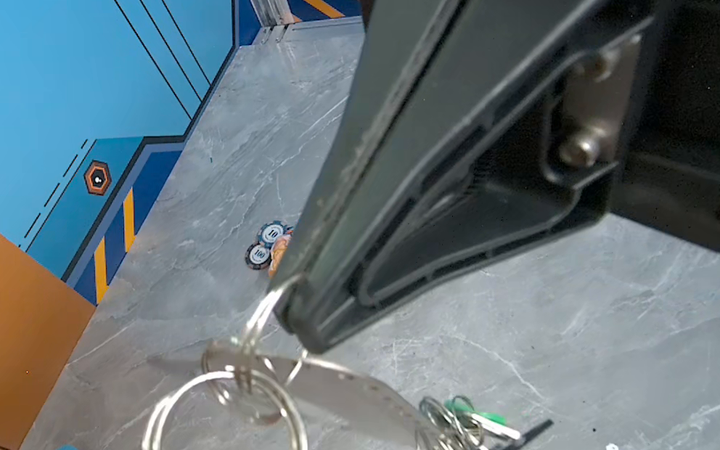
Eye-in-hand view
Does the surface at (533, 401) fall at a range of less than 60cm from the camera? (yes/no)
Answer: yes
Can you tell me which is farther away, the surface at (9, 117) or the surface at (303, 96)?
Answer: the surface at (303, 96)
Range to the surface at (295, 83)?
Answer: approximately 77.0cm
From the camera's point of view, which is nearer: the surface at (718, 233) or the surface at (51, 430)?
Answer: the surface at (718, 233)
